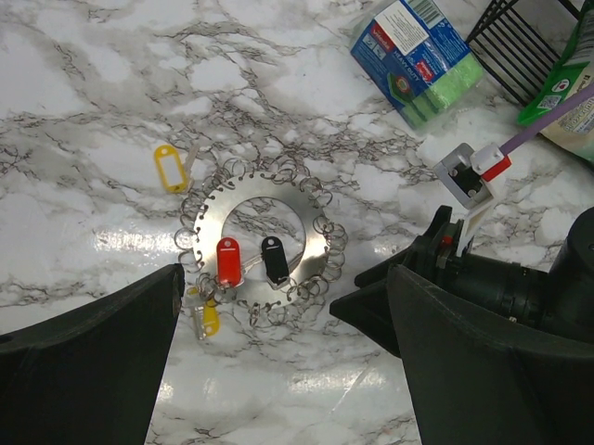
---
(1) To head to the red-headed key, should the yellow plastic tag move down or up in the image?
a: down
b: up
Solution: a
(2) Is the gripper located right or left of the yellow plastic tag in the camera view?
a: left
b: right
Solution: b
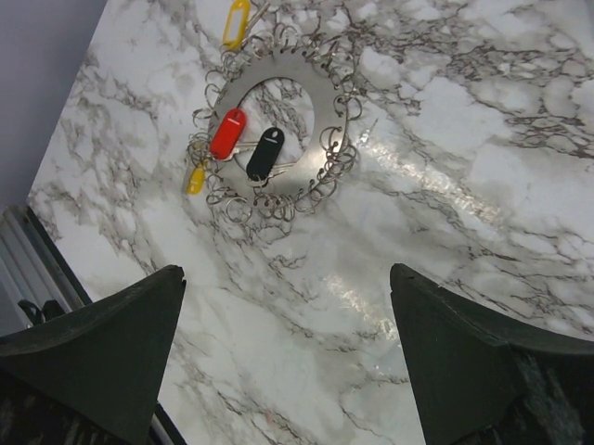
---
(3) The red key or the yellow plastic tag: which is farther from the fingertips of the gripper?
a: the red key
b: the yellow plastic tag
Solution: b
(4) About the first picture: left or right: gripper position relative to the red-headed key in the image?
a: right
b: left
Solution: a
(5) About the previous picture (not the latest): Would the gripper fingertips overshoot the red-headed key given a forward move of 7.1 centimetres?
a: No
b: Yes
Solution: a
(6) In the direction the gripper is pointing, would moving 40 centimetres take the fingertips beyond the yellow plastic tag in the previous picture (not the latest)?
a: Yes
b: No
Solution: a
